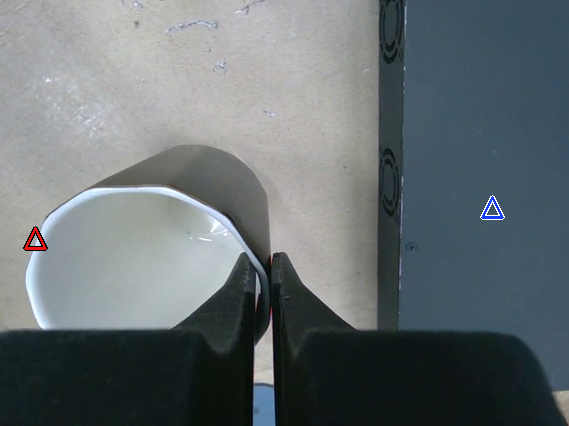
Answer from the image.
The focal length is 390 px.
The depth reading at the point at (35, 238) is 0.238 meters.
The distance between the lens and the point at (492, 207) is 0.198 meters.
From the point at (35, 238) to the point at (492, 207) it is 0.267 meters.
